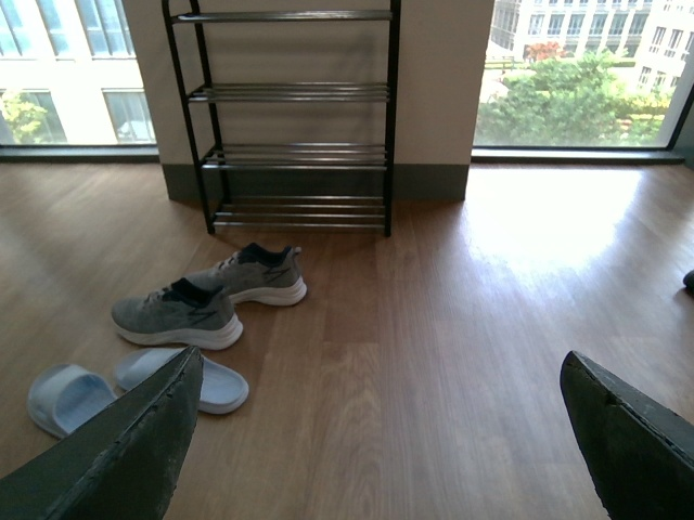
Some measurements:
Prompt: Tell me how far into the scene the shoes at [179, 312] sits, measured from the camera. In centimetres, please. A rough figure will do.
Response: 78 cm

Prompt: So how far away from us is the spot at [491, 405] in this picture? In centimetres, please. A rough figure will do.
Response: 70 cm

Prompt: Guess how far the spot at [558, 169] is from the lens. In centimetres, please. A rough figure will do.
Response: 155 cm

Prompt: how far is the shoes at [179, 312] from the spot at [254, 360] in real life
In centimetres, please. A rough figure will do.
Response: 16 cm

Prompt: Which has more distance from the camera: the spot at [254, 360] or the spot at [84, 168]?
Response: The spot at [84, 168]

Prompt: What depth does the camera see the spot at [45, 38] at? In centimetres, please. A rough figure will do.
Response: 163 cm

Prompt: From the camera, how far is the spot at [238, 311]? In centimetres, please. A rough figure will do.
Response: 88 cm

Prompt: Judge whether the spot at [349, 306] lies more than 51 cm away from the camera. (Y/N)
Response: Y

